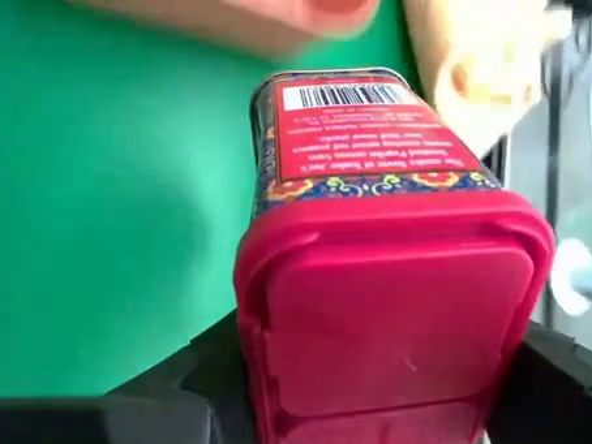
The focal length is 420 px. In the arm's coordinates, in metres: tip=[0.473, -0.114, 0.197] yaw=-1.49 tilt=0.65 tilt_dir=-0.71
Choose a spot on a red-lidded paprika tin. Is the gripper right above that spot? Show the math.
Red-lidded paprika tin: pixel (394, 255)
Spot straight below the gripper: (208, 285)
Offset right in the picture ≈ -0.028 m, after correcting for the viewing angle (in raw pixels, the point is right of the landing spot)
Offset up in the picture ≈ 0.011 m
Picture right, in the arm's axes = (cos(yaw), sin(yaw)) = (cos(-1.49), sin(-1.49)) = (0.081, -0.997)
Picture up, in the arm's axes = (-sin(yaw), cos(yaw)) = (0.997, 0.081)
Move = offset right × picture right + offset up × picture up = -0.028 × (0.081, -0.997) + 0.011 × (0.997, 0.081) = (0.009, 0.029) m
New position = tip + move = (0.473, -0.114) + (0.009, 0.029) = (0.482, -0.085) m
Length of the move = √(0.009² + 0.029²) = 0.030 m
Lined up (within 0.02 m)? 0.030 ≥ 0.02, so no
